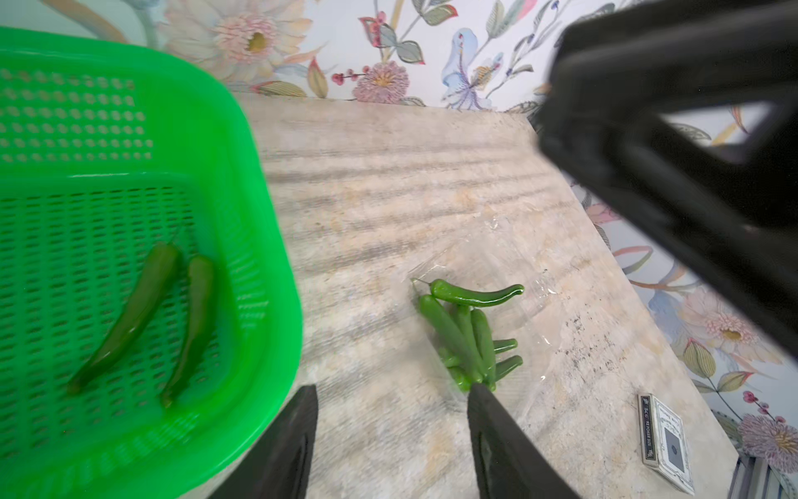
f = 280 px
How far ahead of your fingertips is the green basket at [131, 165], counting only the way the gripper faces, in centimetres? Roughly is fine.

18

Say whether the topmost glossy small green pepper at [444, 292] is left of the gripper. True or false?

False

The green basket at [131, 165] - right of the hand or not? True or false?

False

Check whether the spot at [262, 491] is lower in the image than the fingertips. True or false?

True

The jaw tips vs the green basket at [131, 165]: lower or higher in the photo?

Lower

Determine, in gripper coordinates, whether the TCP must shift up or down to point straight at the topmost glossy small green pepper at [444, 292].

down

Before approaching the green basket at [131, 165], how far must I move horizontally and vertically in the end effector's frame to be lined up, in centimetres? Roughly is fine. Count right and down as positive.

(-23, -4)

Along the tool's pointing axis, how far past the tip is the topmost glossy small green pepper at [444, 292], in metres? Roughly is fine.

0.18

